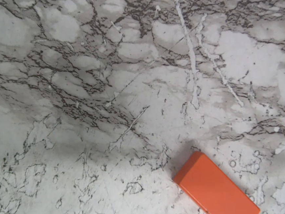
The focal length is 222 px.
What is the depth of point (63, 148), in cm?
17.3
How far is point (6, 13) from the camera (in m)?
0.177
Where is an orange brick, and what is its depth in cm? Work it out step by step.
Pixel: (216, 190)
Opposite edges: (202, 209), (231, 180)
Size in the image = sqrt((231 - 202)^2 + (209 - 180)^2) = 41 px
Real size: about 3.0 cm
Distance = focal length * real size / size in the image = 222 * 3.0 / 41 = 16.2 cm
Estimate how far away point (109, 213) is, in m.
0.172
